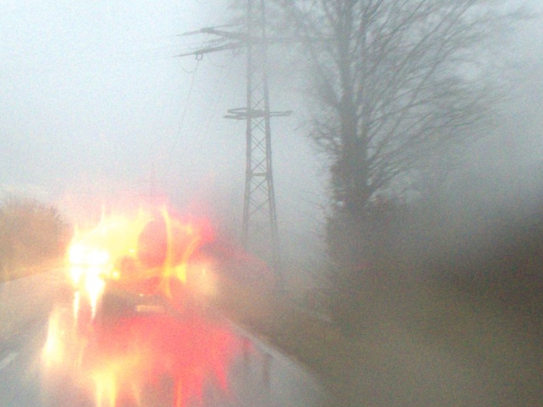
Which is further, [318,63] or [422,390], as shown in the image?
[318,63]

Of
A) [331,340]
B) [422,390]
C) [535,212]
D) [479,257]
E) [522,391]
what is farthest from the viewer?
[331,340]

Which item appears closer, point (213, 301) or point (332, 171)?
point (213, 301)

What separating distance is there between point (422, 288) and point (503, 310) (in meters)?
3.94

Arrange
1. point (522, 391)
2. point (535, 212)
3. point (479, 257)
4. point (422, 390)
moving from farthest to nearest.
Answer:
point (479, 257) → point (535, 212) → point (522, 391) → point (422, 390)

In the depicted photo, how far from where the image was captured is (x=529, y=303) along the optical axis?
1371 cm

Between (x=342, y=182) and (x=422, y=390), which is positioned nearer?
(x=422, y=390)

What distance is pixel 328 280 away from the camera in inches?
1050

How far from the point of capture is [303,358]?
51.4 ft

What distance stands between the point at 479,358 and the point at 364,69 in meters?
12.9

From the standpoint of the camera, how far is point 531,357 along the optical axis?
43.3ft

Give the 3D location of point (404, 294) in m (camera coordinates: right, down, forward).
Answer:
(2.43, 1.60, 19.60)

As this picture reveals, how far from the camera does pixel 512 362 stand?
44.8 ft

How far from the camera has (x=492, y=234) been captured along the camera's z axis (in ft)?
43.6

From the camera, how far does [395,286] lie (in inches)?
807

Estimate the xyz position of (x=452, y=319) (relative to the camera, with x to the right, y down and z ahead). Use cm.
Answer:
(283, 176, 1681)

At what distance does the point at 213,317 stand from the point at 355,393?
588cm

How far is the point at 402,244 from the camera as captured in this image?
19.5 meters

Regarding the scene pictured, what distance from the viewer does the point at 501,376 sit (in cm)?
1308

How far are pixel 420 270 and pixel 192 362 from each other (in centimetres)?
439

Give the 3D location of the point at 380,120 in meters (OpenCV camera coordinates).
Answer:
(2.70, -1.98, 26.73)

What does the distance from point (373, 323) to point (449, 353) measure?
399 cm

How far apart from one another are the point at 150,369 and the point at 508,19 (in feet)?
41.1
